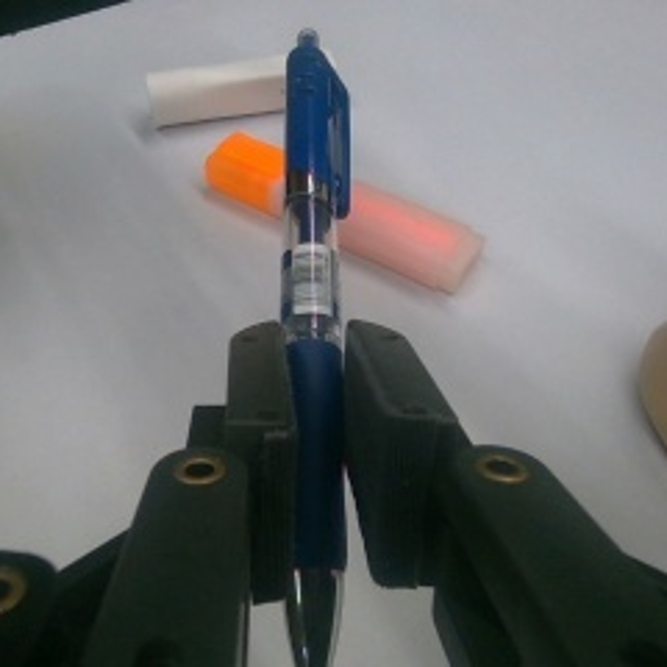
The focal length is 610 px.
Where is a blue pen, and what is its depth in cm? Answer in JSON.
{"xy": [312, 209], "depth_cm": 10.8}
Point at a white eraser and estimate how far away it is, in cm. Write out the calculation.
Location: (220, 90)
Edge pixels: (213, 64), (221, 119)
Apparent size = √((221 - 213)² + (119 - 64)²) = 56 px
Actual size ≈ 2.5 cm
Distance = focal length × actual size / apparent size = 610 × 2.5 / 56 = 27.2 cm
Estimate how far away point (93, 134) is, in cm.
29.4
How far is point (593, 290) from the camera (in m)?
0.21
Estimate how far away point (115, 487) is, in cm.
17.9
